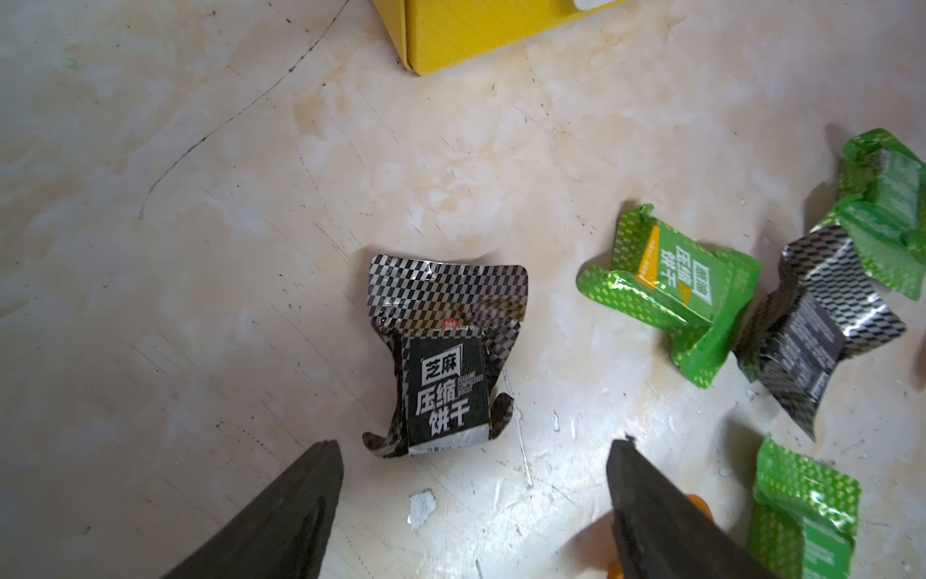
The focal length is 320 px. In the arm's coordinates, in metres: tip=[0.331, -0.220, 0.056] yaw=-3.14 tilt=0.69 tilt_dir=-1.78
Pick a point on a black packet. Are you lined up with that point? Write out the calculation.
Black packet: at (441, 360)
Where the gripper would land if lowered vertically: (456, 439)
Error right in the image ~ -0.006 m
Error up in the image ~ 0.026 m
Image right, in the arm's axes = (cos(yaw), sin(yaw)) = (cos(-3.14), sin(-3.14)) = (-1.000, -0.002)
Image up, in the arm's axes = (-sin(yaw), cos(yaw)) = (0.002, -1.000)
Move = error right * image right + error up * image up = -0.006 * (-1.000, -0.002) + 0.026 * (0.002, -1.000) = (0.006, -0.026) m
New position = tip + move = (0.331, -0.220) + (0.006, -0.026) = (0.337, -0.246) m
Distance to move = sqrt(0.006**2 + (-0.026)**2) = 0.027 m
Lined up (within 0.02 m)? 0.027 >= 0.02, so no
